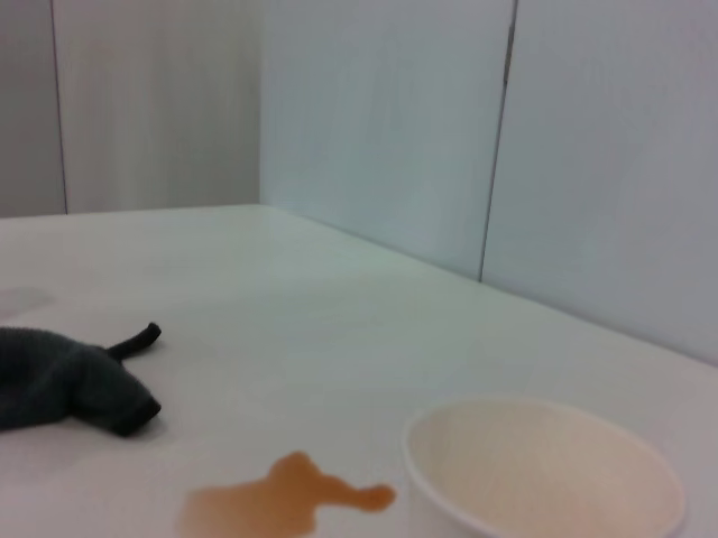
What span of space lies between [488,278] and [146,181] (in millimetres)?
993

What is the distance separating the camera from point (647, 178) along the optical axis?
485 mm

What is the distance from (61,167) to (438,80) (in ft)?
4.41

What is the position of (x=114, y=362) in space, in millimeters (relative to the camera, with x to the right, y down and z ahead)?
(-125, 46, 340)

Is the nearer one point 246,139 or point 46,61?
point 246,139

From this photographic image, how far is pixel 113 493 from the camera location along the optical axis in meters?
0.29

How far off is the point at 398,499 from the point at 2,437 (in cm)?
19.2

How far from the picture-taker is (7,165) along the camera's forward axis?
5.473ft

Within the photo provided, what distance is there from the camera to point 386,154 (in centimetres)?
69.2

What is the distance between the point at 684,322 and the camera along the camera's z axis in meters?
0.48

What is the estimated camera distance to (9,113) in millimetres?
1626

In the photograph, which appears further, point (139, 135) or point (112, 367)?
point (139, 135)

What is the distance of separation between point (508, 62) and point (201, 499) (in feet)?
1.39

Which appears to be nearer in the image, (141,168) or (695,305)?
(695,305)

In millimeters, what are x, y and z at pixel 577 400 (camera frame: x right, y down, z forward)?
(123, 76, 400)

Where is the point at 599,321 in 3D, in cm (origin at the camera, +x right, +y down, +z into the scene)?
(18.1, 3.9, 52.9)

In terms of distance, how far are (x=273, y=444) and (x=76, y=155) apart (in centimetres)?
148.0

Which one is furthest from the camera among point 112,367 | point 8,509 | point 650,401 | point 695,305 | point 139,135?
point 139,135

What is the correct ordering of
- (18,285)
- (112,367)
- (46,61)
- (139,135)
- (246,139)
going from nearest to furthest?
(112,367) < (18,285) < (246,139) < (139,135) < (46,61)

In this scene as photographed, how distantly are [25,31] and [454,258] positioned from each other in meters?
1.37

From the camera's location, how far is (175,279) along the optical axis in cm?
57.5

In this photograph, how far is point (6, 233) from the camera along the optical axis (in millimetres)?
681

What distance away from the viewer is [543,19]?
1.742 feet
